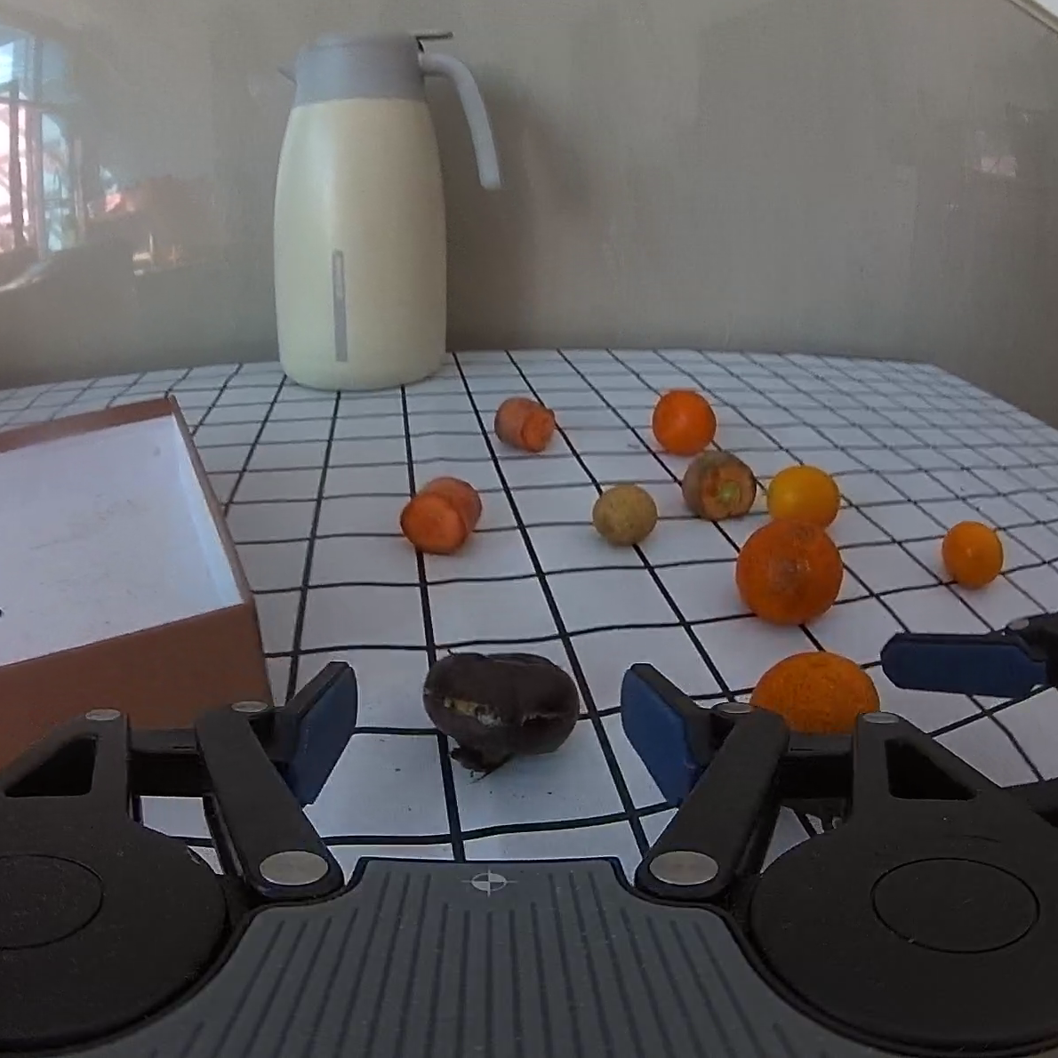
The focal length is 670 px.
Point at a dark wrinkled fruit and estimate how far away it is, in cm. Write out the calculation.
Pixel: (500, 708)
Edge pixels: (427, 713), (579, 713)
Span in the image = 579 − 427 = 152 px
Physical span ≈ 4.1 cm
Depth = focal length × physical span / span in the image = 670 × 4.1 / 152 = 18.1 cm
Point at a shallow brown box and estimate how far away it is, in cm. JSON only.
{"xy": [46, 677], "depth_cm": 14.4}
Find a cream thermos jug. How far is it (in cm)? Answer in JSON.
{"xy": [362, 223], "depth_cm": 42.6}
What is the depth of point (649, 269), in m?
0.611
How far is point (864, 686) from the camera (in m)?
0.165
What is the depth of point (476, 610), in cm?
25.1
